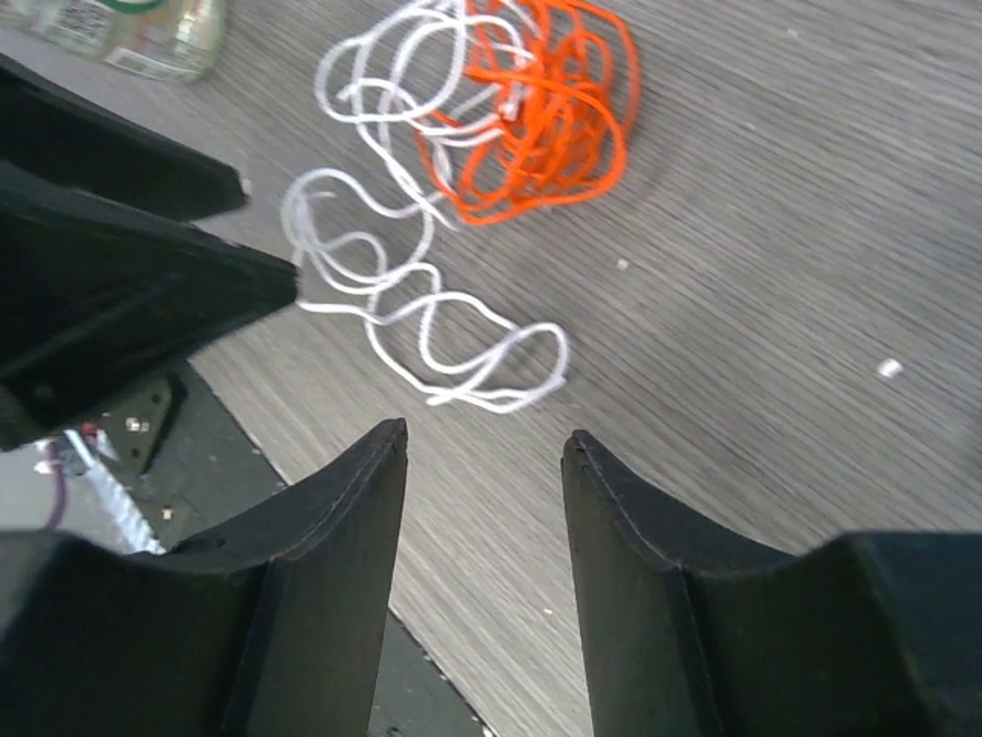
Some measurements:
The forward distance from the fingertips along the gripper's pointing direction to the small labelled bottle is 21 cm.
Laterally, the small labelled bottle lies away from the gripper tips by 15 cm left.
